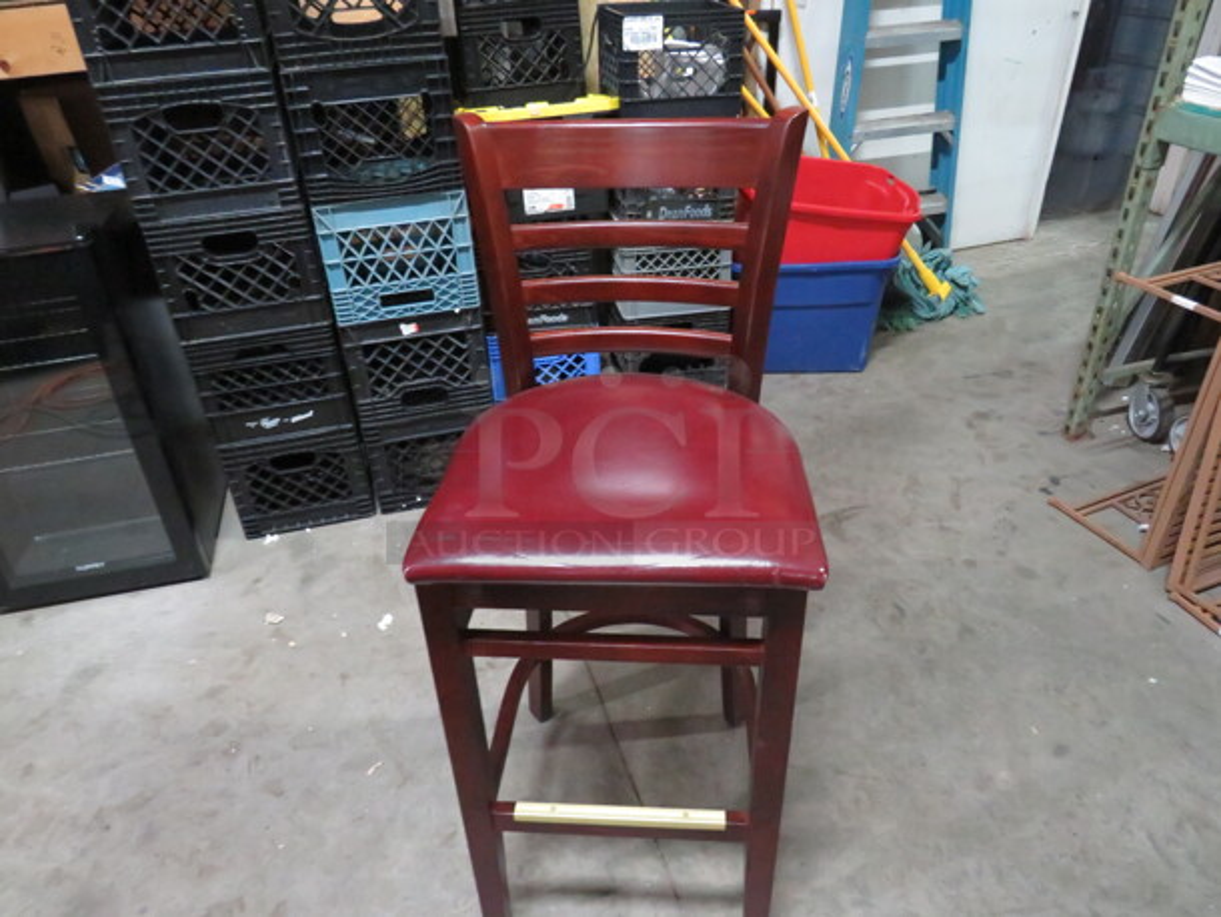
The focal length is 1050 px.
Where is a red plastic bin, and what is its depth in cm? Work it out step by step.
Position in the image: (847, 213)
Edge pixels: (747, 197), (919, 205)
Size in pixels = sqrt((919 - 747)^2 + (205 - 197)^2) = 172 px
Real size: about 40.4 cm
Depth = focal length * real size / size in pixels = 1050 * 40.4 / 172 = 246.6 cm
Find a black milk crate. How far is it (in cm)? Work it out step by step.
Position in the image: (201, 147)
Edge pixels: (111, 129), (291, 165)
Size in pixels = sqrt((291 - 111)^2 + (165 - 129)^2) = 184 px
Real size: about 31.6 cm
Depth = focal length * real size / size in pixels = 1050 * 31.6 / 184 = 180.3 cm
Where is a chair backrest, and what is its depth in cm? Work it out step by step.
Position in the image: (633, 169)
Edge pixels: (477, 229), (781, 233)
Size in pixels = sqrt((781 - 477)^2 + (233 - 229)^2) = 304 px
Real size: about 39.8 cm
Depth = focal length * real size / size in pixels = 1050 * 39.8 / 304 = 137.5 cm
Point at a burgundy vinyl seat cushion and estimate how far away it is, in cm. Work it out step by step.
Position in the image: (623, 491)
Edge pixels: (431, 503), (807, 487)
Size in pixels = sqrt((807 - 431)^2 + (503 - 487)^2) = 376 px
Real size: about 44.9 cm
Depth = focal length * real size / size in pixels = 1050 * 44.9 / 376 = 125.4 cm
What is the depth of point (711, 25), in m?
2.238
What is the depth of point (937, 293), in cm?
287.7
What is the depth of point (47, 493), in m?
2.030
